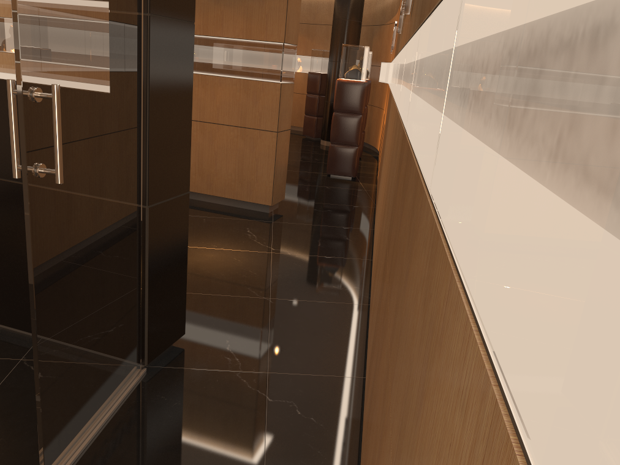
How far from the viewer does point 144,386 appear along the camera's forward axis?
281 centimetres

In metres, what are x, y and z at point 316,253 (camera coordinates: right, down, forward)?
(0.06, 0.19, 5.06)

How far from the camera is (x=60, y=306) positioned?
203cm

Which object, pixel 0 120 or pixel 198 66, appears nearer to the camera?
pixel 0 120

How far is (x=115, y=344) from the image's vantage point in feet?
8.36

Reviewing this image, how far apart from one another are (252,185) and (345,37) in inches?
248

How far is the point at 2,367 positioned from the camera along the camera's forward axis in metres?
2.85

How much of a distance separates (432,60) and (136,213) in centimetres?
168

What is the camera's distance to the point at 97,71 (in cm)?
207

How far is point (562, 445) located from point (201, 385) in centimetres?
277

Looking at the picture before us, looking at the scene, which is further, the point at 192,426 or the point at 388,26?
the point at 388,26

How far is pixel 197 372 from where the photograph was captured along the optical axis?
2988 millimetres

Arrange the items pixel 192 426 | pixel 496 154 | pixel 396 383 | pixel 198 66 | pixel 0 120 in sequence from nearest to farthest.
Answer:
pixel 496 154 → pixel 396 383 → pixel 192 426 → pixel 0 120 → pixel 198 66

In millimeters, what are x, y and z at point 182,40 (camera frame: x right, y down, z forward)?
(-627, -942, 2668)

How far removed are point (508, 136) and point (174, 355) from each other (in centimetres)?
292

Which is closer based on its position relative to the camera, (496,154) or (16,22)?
(496,154)

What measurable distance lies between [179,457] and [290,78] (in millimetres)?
4517

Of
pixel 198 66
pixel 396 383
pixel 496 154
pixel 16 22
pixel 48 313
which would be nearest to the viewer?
pixel 496 154

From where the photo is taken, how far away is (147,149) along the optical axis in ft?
8.43

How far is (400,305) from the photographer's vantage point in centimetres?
133

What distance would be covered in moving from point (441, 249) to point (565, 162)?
0.45m

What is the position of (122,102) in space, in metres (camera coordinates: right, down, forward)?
(-0.79, -0.55, 2.31)

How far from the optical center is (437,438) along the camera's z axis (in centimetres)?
63
